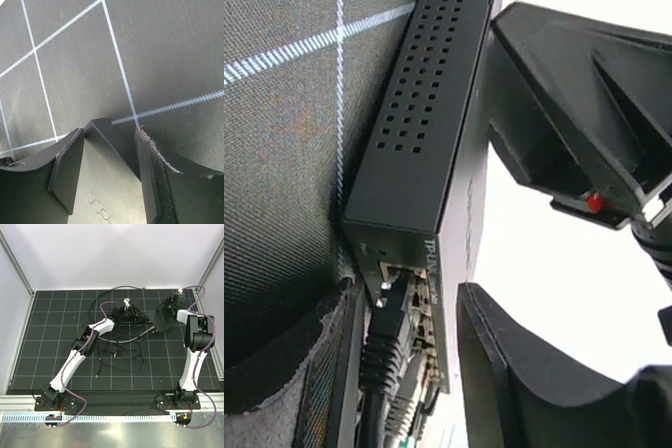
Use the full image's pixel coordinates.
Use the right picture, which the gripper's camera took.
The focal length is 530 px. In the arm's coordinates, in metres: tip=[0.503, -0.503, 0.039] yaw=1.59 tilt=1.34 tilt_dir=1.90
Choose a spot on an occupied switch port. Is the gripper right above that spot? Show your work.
Occupied switch port: pixel (389, 276)
Where the gripper would land: (408, 285)
Error right in the image ~ 0.006 m, after correcting for the viewing angle (in raw pixels, the point is left of the landing spot)
Error up in the image ~ -0.003 m
Image right, in the arm's axes = (cos(yaw), sin(yaw)) = (cos(1.59), sin(1.59)) = (-0.019, 1.000)
Image up, in the arm's axes = (-sin(yaw), cos(yaw)) = (-1.000, -0.019)
Move = error right * image right + error up * image up = 0.006 * (-0.019, 1.000) + (-0.003) * (-1.000, -0.019) = (0.003, 0.006) m
Goal = tip + move = (0.503, -0.503) + (0.003, 0.006) = (0.506, -0.497) m
Distance to move = sqrt(0.003**2 + 0.006**2) = 0.007 m
Lined up (within 0.02 m)? 0.007 < 0.02, so yes
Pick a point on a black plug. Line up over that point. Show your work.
Black plug: pixel (383, 325)
Where the gripper would land: (408, 285)
Error right in the image ~ -0.011 m
Error up in the image ~ -0.008 m
Image right, in the arm's axes = (cos(yaw), sin(yaw)) = (cos(1.59), sin(1.59)) = (-0.019, 1.000)
Image up, in the arm's axes = (-sin(yaw), cos(yaw)) = (-1.000, -0.019)
Move = error right * image right + error up * image up = -0.011 * (-0.019, 1.000) + (-0.008) * (-1.000, -0.019) = (0.008, -0.011) m
Goal = tip + move = (0.503, -0.503) + (0.008, -0.011) = (0.511, -0.514) m
Distance to move = sqrt(0.008**2 + (-0.011)**2) = 0.014 m
Lined up before the move (within 0.02 m)? 0.014 < 0.02, so yes
